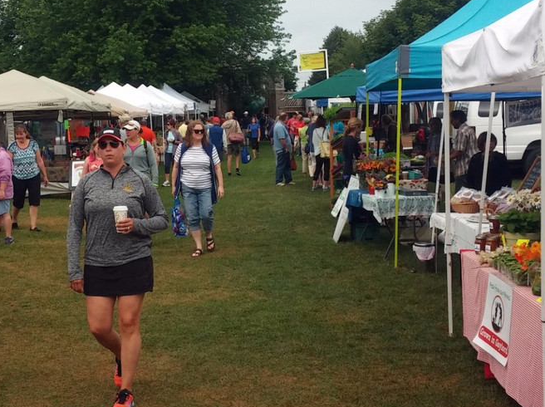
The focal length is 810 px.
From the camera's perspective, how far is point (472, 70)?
591 centimetres

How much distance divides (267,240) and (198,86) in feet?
108

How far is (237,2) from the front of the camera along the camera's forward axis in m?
40.1

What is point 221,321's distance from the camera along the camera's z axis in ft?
24.8

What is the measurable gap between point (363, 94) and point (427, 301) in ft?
32.6

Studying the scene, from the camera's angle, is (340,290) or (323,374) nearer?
(323,374)

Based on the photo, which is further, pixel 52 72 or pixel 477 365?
pixel 52 72

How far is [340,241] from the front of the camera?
39.5 ft

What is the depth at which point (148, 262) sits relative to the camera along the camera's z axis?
5176mm

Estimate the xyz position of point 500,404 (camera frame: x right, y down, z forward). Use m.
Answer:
(1.44, 1.28, 5.35)

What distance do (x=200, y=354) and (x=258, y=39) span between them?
37921 mm

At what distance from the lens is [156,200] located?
17.2ft

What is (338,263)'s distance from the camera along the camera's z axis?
10308 mm

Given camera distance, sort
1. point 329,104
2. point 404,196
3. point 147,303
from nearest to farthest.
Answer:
point 147,303
point 404,196
point 329,104

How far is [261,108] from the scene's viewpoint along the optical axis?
193 ft

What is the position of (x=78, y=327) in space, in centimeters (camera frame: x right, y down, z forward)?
(-180, 115, 742)

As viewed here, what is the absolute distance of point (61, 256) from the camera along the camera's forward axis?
1110 centimetres

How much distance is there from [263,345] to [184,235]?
506 cm

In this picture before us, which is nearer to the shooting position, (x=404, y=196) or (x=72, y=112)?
(x=404, y=196)

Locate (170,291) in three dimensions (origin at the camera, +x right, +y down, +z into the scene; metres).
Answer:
(-1.12, 0.97, 8.85)

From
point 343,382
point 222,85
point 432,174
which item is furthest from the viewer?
point 222,85

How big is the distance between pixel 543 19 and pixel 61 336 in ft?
16.0

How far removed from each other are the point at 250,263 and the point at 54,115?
13.2m
